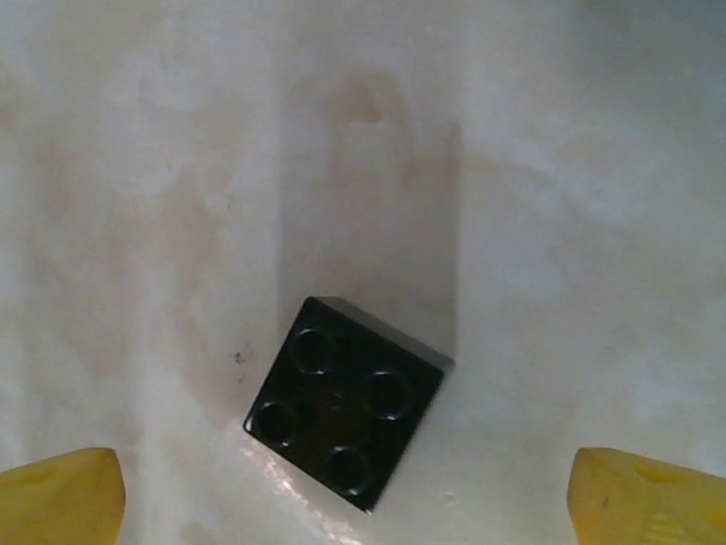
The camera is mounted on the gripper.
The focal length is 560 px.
For this image, is point (649,219) less than 60 millimeters away from the camera?
A) Yes
B) No
B
For this image, is point (576,205) less than 90 millimeters away from the camera?
A) Yes
B) No
B
For this image, is point (708,492) less than 200 millimeters away from the camera?
A) No
B) Yes
B
For this image, is point (158,542) less than 330 millimeters away from the camera?
A) No
B) Yes
B
